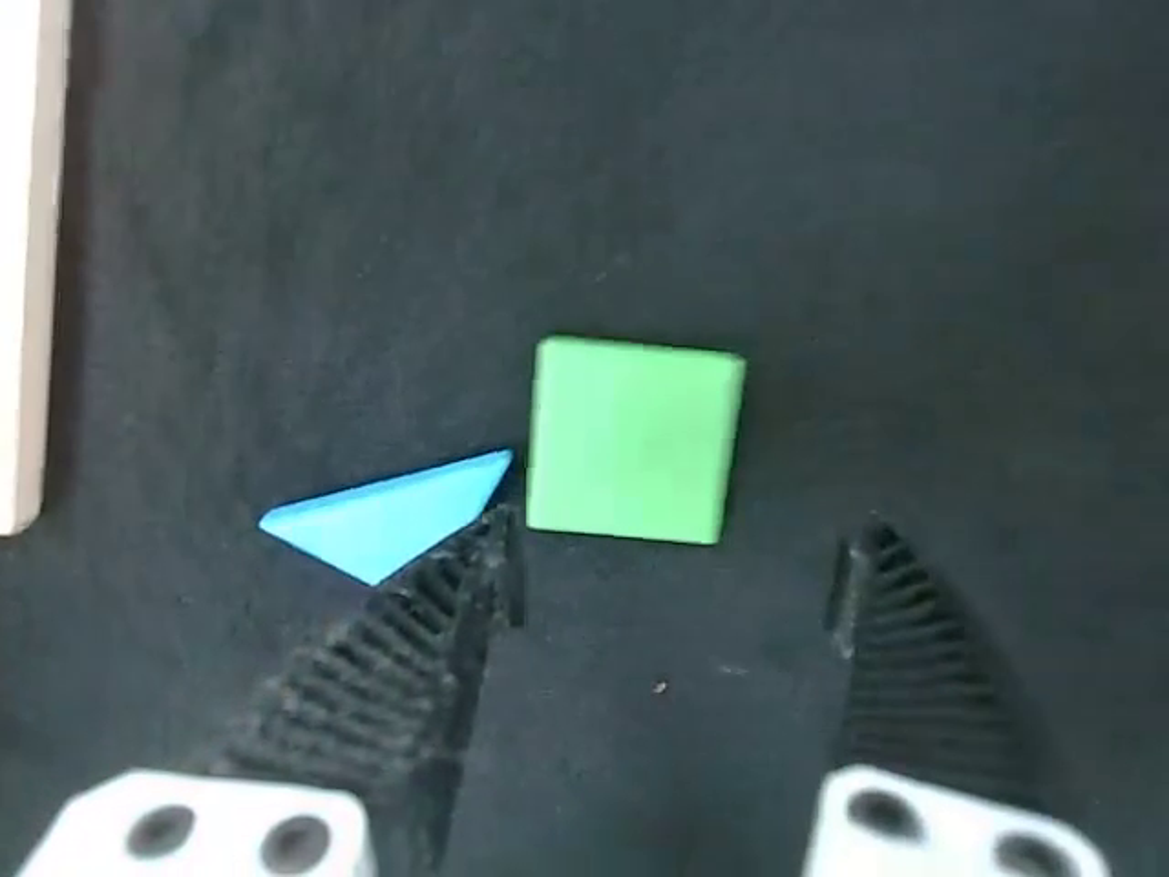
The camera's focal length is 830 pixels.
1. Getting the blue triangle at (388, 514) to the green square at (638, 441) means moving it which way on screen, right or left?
right
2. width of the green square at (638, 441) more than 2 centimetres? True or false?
true
